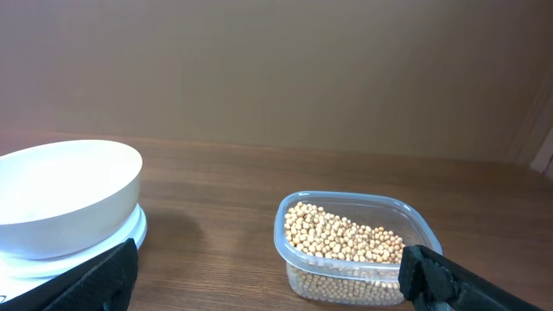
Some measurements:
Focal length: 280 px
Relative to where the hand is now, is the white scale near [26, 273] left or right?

left

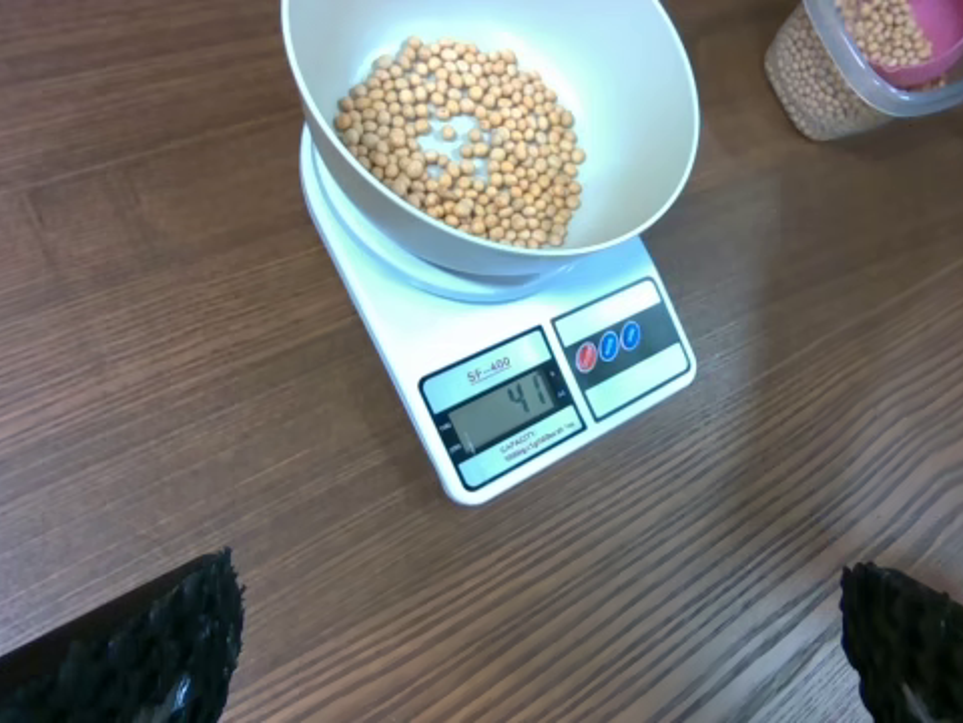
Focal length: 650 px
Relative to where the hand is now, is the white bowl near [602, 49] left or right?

right

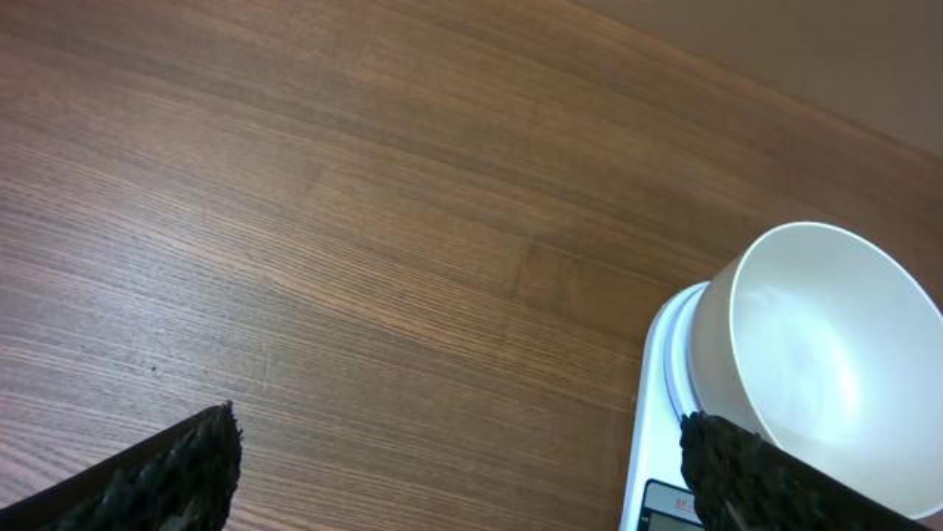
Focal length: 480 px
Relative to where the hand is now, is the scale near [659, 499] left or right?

right

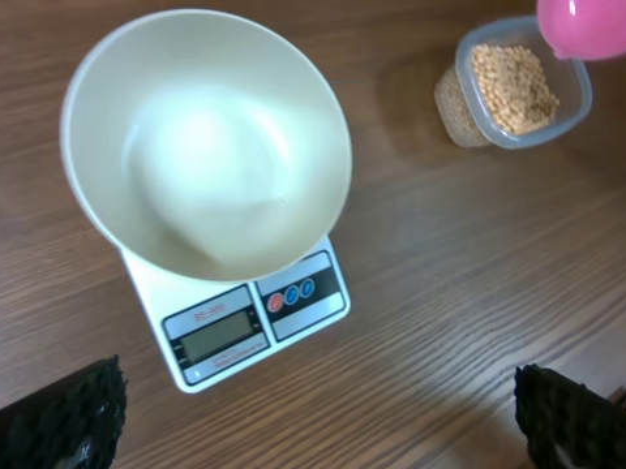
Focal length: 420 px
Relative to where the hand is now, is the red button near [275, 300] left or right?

left

